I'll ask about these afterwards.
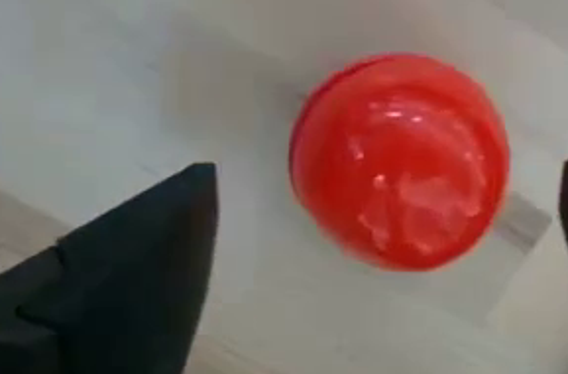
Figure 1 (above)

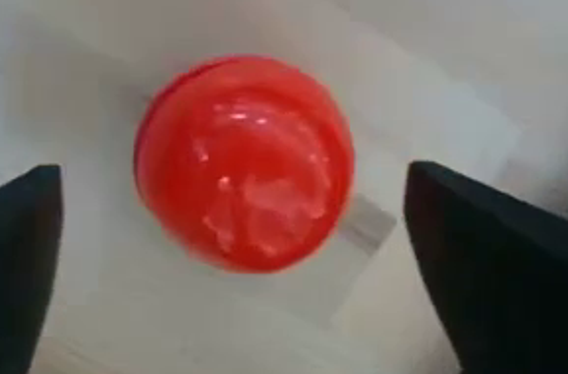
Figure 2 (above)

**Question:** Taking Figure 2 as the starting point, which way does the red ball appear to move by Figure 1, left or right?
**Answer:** right

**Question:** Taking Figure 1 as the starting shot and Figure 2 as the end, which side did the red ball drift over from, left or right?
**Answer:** right

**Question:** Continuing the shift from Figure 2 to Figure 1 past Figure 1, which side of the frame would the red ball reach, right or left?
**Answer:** right

